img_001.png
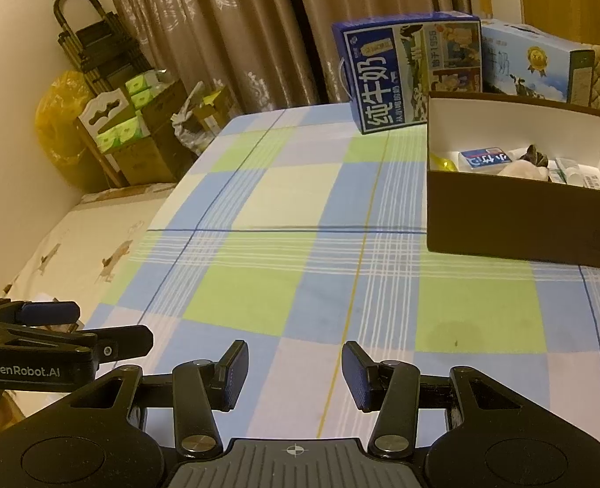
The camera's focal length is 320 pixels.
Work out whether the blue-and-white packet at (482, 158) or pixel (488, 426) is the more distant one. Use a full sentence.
Between pixel (488, 426) and the blue-and-white packet at (482, 158), the one that lies farther from the camera is the blue-and-white packet at (482, 158).
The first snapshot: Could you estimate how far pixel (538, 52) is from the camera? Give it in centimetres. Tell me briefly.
The depth at pixel (538, 52) is 39.8 centimetres.
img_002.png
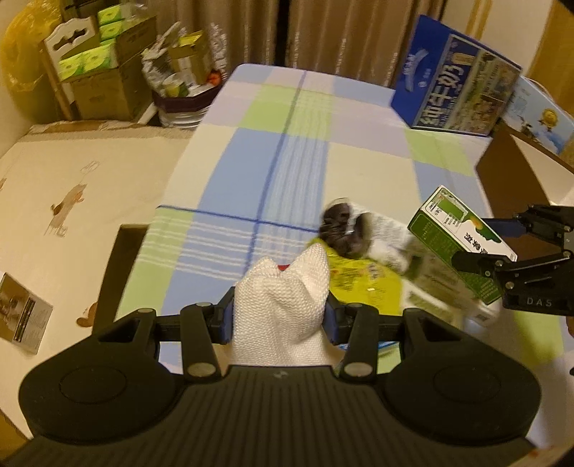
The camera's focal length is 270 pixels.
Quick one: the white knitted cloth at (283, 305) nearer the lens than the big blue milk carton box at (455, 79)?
yes
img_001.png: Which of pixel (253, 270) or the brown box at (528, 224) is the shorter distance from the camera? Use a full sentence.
The nearer to the camera, of pixel (253, 270) and the brown box at (528, 224), is the brown box at (528, 224).
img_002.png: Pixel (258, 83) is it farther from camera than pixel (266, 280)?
yes
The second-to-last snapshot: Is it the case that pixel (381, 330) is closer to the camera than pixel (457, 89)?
yes
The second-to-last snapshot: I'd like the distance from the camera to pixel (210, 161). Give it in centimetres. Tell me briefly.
The distance from the camera to pixel (210, 161) is 71.3 centimetres.
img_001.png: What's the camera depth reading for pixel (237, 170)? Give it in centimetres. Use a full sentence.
The estimated depth of pixel (237, 170) from the camera is 65.1 centimetres.
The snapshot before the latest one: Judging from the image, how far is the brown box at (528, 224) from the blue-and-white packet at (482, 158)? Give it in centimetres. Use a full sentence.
From the brown box at (528, 224) to the blue-and-white packet at (482, 158) it is 18.0 centimetres.
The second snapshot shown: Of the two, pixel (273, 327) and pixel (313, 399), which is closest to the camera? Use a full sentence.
Of pixel (273, 327) and pixel (313, 399), the shallower in depth is pixel (313, 399).
